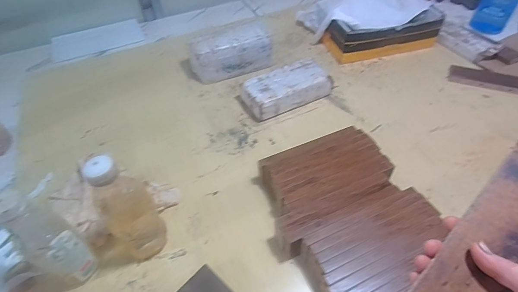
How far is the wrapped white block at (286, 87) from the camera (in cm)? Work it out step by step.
Endpoints: (245, 105), (327, 73)
Physical size ≈ 21.8 cm
Apparent size = √((327 - 245)² + (105 - 73)²) = 88 px
Focal length ≈ 310 px
Depth = focal length · physical size / apparent size = 310 · 21.8 / 88 = 76.8 cm
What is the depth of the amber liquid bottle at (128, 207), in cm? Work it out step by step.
Endpoints: (98, 155), (150, 258)
Physical size ≈ 17.3 cm
Apparent size = √((150 - 98)² + (258 - 155)²) = 115 px
Depth = focal length · physical size / apparent size = 310 · 17.3 / 115 = 46.6 cm
